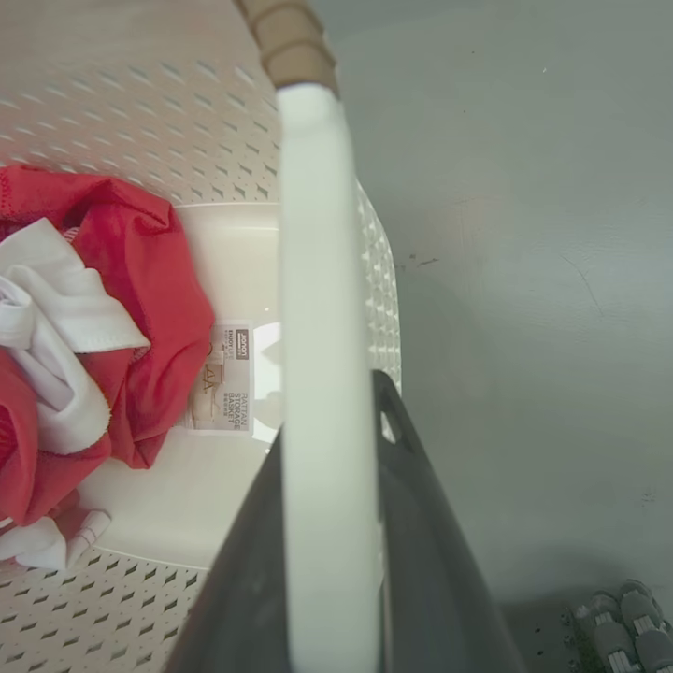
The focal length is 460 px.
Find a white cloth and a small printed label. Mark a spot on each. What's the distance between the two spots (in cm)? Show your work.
White cloth: pixel (54, 319), depth ≈ 17.6 cm
Small printed label: pixel (217, 414), depth ≈ 23.8 cm
Gap across the image ≈ 6.1 cm
Depth gap = 23.8 - 17.6 = 6.2 cm
Total distance = √(gap across the image² + depth gap²) = √(6.1² + 6.2²) = 8.7 cm
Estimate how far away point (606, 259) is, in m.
0.311
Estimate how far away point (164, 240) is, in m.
0.212
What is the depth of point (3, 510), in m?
0.175
